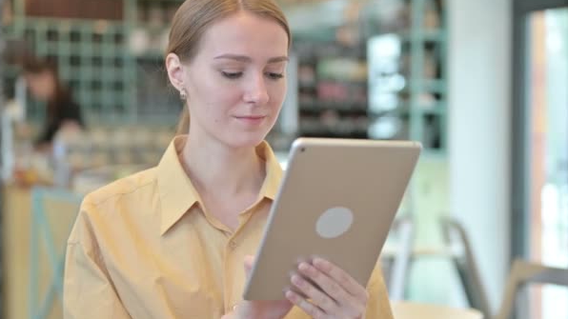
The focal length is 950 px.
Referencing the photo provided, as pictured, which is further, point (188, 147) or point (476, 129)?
point (476, 129)

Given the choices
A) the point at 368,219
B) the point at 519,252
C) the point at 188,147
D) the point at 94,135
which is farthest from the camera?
the point at 94,135

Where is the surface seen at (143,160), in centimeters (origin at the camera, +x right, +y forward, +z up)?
(-130, 880, -1)

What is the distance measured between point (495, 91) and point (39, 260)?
130 inches

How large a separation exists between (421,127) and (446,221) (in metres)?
2.40

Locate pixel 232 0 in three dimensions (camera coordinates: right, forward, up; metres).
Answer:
(-0.09, 1.64, 0.27)

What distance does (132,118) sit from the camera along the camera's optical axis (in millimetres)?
9738

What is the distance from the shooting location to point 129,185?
5.57 feet

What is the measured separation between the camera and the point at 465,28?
21.1 ft

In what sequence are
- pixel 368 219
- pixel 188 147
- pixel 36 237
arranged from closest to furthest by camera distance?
pixel 368 219, pixel 188 147, pixel 36 237

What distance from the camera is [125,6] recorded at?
9830 millimetres

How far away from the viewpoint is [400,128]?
731cm

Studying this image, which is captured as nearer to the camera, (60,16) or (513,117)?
(513,117)

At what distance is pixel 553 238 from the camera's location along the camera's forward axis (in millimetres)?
6075

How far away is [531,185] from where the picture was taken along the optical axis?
619 cm

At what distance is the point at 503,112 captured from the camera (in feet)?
20.7

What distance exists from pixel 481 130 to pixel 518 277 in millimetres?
3442

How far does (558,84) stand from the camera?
233 inches

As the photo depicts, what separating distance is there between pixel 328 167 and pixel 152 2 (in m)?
8.93

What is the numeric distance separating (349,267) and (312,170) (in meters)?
0.21

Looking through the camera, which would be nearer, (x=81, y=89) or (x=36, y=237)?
(x=36, y=237)

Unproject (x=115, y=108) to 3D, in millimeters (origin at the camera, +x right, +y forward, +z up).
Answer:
(-1714, 9691, 524)

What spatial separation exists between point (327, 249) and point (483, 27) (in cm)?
517
